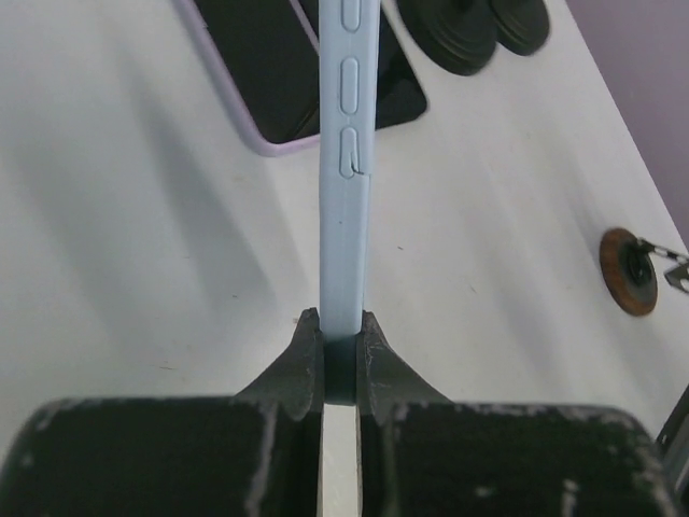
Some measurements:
Input: The light blue case located at (345, 162) — depth? [inches]
Output: 4 in
Input: The brown disc located at (628, 269) — depth? [inches]
Output: 16 in
Input: The surface at (285, 43) — depth? [inches]
Output: 11 in
Input: The surface at (671, 191) — depth? [inches]
Output: 22 in
